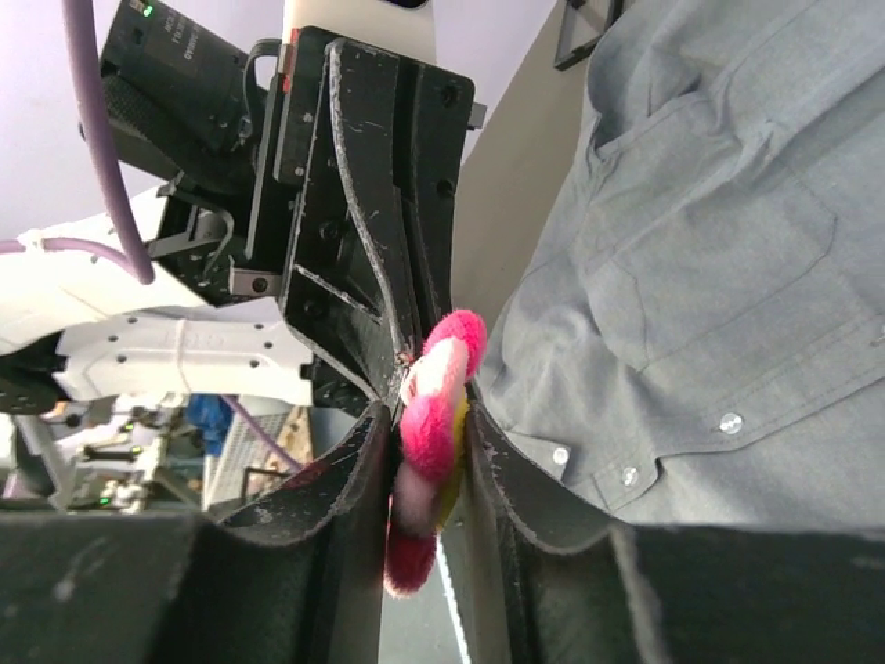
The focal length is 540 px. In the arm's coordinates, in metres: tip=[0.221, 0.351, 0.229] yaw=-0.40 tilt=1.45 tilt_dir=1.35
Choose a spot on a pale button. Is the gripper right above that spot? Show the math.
Pale button: pixel (733, 422)
Where the gripper would land: (803, 494)
Gap right in the image ≈ -0.024 m
Gap up in the image ≈ 0.042 m
Image right, in the arm's axes = (cos(yaw), sin(yaw)) = (cos(-0.40), sin(-0.40)) = (0.921, -0.389)
Image up, in the arm's axes = (-sin(yaw), cos(yaw)) = (0.389, 0.921)
Move = gap right × image right + gap up × image up = -0.024 × (0.921, -0.389) + 0.042 × (0.389, 0.921) = (-0.006, 0.048) m
New position = tip + move = (0.221, 0.351) + (-0.006, 0.048) = (0.215, 0.399) m
Distance to move = √((-0.006)² + 0.048²) = 0.048 m
Lined up (within 0.02 m)? 0.048 ≥ 0.02, so no
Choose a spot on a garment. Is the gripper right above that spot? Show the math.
Garment: pixel (689, 332)
Where the gripper would land: (803, 494)
Gap right in the image ≈ -0.032 m
Gap up in the image ≈ 0.098 m
Image right, in the arm's axes = (cos(yaw), sin(yaw)) = (cos(-0.40), sin(-0.40)) = (0.921, -0.389)
Image up, in the arm's axes = (-sin(yaw), cos(yaw)) = (0.389, 0.921)
Move = gap right × image right + gap up × image up = -0.032 × (0.921, -0.389) + 0.098 × (0.389, 0.921) = (0.009, 0.103) m
New position = tip + move = (0.221, 0.351) + (0.009, 0.103) = (0.230, 0.454) m
Distance to move = √(0.009² + 0.103²) = 0.103 m
Lined up (within 0.02 m)? 0.103 ≥ 0.02, so no
